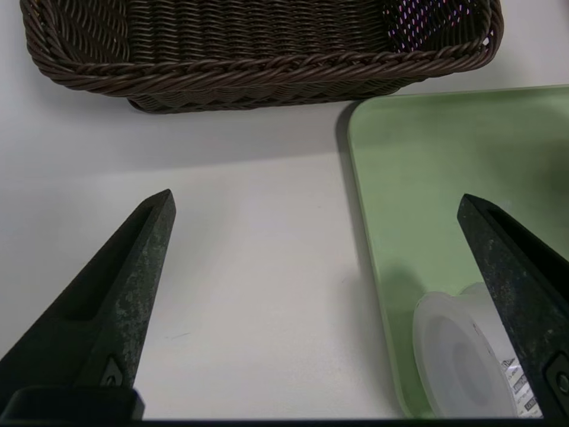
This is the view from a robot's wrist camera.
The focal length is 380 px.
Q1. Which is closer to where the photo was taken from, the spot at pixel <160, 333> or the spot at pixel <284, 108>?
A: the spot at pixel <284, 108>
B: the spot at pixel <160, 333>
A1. B

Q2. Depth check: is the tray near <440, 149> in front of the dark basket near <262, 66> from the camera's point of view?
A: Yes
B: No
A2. B

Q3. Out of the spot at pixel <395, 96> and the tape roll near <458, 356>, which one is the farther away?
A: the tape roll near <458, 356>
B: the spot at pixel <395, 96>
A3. B

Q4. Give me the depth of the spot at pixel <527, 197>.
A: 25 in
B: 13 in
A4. B

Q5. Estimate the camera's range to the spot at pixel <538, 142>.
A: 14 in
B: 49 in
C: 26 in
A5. A

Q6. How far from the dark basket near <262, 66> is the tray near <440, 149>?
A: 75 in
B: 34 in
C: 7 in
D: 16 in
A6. C

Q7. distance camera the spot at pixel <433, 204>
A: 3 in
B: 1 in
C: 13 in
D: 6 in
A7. C

